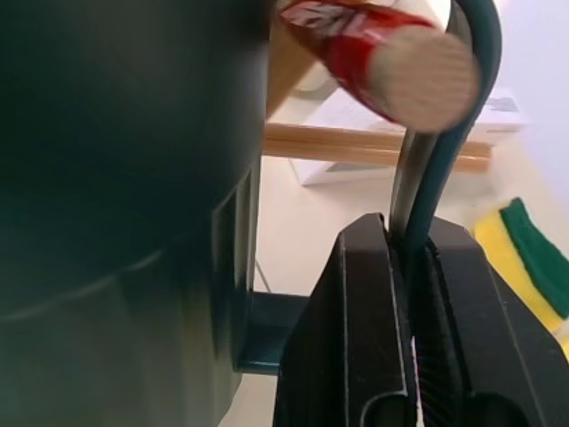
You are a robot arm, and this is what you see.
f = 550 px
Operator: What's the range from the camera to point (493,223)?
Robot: 44.5 centimetres
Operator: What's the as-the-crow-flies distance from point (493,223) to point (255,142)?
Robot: 40.7 centimetres
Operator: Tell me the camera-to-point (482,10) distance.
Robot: 5.9 centimetres
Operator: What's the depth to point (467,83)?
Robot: 5.8 centimetres
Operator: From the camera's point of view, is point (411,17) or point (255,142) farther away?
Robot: Point (255,142)
